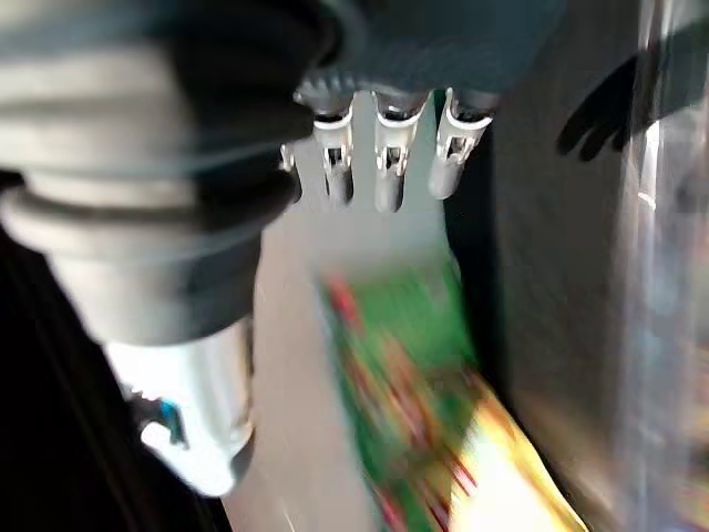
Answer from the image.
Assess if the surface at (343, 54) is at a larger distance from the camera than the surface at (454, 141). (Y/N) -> N
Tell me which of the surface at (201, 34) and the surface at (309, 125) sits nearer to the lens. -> the surface at (201, 34)
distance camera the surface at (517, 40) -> 0.076 m
